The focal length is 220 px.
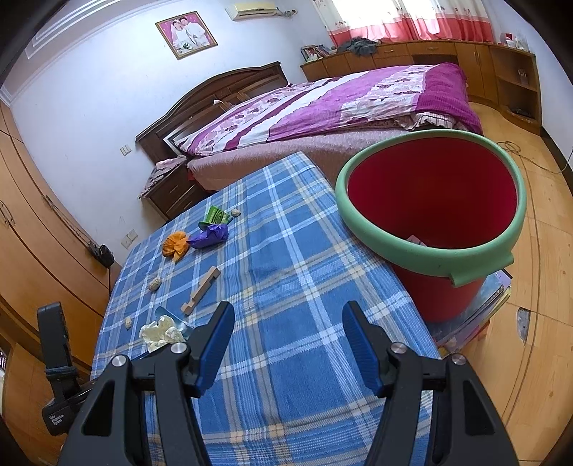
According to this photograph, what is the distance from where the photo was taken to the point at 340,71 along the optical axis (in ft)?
7.445

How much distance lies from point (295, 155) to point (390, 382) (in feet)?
1.583

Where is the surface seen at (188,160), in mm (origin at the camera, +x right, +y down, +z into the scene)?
(-864, -777, 1671)

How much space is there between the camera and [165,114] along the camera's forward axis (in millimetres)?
1580

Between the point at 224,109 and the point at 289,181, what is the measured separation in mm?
2145

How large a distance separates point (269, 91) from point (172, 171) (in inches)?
64.81

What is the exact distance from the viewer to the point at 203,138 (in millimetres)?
1618

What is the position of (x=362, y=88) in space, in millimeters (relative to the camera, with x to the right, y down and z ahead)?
(422, -899, 935)

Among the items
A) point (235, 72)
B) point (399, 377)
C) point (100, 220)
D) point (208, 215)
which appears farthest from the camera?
point (235, 72)

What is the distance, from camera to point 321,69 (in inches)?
94.83

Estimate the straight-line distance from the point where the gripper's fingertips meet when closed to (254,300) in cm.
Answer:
10.9

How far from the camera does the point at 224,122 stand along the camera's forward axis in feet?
5.578

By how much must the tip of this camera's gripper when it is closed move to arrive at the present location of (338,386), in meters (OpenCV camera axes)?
(0.038, 0.066, 0.010)

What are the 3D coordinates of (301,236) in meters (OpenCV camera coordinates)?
(0.017, -0.016, 0.269)

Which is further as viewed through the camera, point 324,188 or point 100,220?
point 100,220

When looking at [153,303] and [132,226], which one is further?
[132,226]

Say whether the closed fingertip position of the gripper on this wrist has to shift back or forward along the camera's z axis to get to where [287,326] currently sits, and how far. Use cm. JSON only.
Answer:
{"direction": "forward", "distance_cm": 6.6}

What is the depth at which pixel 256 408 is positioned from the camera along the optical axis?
5.86 inches

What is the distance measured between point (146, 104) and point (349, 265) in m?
2.330

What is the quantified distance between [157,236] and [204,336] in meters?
0.529

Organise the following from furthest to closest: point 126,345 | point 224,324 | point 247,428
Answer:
point 126,345 > point 247,428 > point 224,324

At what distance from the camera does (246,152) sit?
1076 mm

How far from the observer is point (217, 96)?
186.7cm

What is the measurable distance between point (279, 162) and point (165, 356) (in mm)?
471

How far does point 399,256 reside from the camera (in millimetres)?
175

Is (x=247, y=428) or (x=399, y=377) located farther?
(x=247, y=428)

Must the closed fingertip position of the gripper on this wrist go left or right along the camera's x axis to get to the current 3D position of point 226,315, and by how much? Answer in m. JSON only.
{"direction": "left", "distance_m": 0.032}
